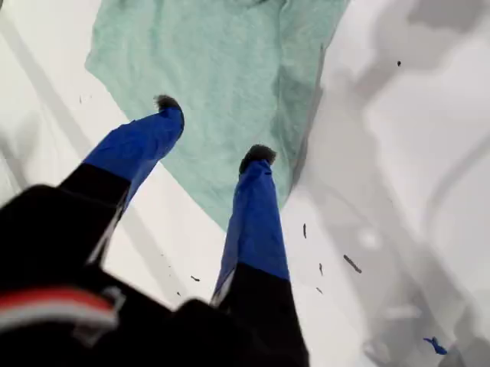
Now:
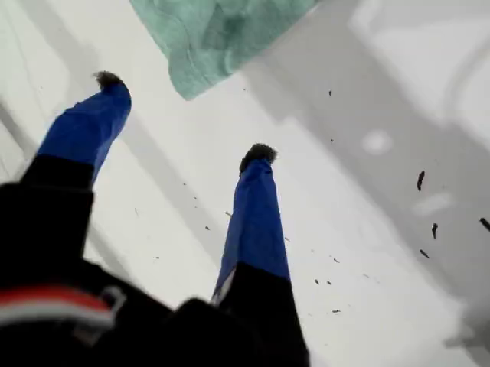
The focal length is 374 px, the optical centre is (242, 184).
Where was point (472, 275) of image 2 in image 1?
[347, 297]
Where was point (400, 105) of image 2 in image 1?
[283, 177]
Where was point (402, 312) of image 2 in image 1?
[312, 342]
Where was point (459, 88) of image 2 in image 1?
[309, 164]
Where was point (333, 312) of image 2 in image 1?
hidden
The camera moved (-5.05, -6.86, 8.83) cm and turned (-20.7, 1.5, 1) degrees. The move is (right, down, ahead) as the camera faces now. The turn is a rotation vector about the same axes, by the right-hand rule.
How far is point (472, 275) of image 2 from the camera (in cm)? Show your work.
Same point in image 1: (347, 297)
Lens distortion: small
Without the rotation = (347, 297) rotated by (20.7, -1.5, -1) degrees = (333, 157)
Parallax in x = 333 - 472 = -139 px
Pixels from centre = 333 - 242 = 91 px
Depth = (focal length · move right - pixels from centre · move ahead) / parallax = (374 · (-5.05) - 91 · 8.83) / (-139) = (-1888.7 - 803.53) / (-139) = -2692.23 / (-139) = 19.4 cm
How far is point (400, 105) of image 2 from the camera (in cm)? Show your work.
Same point in image 1: (283, 177)
Lens distortion: small
Without the rotation = (283, 177) rotated by (20.7, -1.5, -1) degrees = (274, 34)
Parallax in x = 274 - 400 = -126 px
Pixels from centre = 274 - 242 = 32 px
Depth = (focal length · move right - pixels from centre · move ahead) / parallax = (374 · (-5.05) - 32 · 8.83) / (-126) = (-1888.7 - 282.56) / (-126) = -2171.26 / (-126) = 17.2 cm
